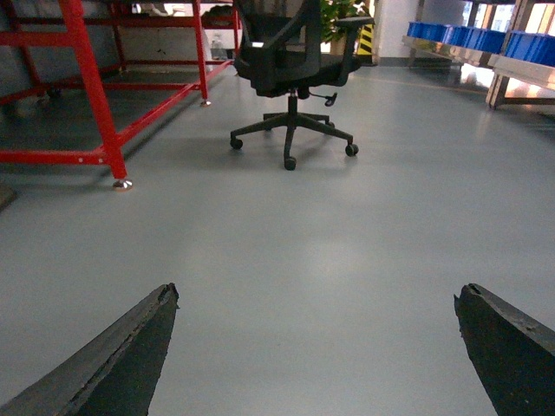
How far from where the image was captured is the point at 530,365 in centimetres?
7.3

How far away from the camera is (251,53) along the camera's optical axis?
4.765ft

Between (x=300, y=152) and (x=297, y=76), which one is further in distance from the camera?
(x=300, y=152)

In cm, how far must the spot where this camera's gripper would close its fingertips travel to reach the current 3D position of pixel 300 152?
171.0

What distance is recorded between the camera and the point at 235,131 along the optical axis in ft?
5.827

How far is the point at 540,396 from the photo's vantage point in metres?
0.071

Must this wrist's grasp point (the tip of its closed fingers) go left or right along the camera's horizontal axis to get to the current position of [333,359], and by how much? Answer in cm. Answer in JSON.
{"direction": "right", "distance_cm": 9.9}

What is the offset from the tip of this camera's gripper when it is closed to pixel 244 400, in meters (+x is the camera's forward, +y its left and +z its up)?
(0.567, 0.084, -0.339)

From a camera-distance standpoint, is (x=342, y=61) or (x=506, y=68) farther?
(x=506, y=68)

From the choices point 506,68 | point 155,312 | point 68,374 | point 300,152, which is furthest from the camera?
point 506,68

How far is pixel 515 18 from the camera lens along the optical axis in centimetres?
227.9

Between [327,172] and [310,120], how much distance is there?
35.6 centimetres

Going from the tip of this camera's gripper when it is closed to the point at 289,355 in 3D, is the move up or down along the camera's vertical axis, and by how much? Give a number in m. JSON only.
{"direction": "down", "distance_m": 0.285}

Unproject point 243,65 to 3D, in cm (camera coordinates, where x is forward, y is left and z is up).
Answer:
(157.7, 18.5, 68.4)

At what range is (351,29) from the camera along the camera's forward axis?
148.3 centimetres

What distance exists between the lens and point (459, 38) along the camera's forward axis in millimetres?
2791

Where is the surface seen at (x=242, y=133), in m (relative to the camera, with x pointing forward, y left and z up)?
(1.777, 0.212, 0.421)

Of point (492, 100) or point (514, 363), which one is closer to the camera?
point (514, 363)

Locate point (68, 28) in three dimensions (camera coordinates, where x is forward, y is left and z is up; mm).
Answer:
(1101, 690, 599)

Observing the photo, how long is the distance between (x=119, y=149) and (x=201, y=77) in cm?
135.3

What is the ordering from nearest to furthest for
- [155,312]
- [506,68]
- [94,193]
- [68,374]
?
1. [68,374]
2. [155,312]
3. [94,193]
4. [506,68]

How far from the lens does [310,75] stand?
1449 millimetres

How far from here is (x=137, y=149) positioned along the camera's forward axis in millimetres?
1798

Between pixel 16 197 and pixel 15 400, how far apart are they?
1.634 metres

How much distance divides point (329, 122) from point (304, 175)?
652 mm

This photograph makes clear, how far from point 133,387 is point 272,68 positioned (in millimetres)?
1531

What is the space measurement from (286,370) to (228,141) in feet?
4.688
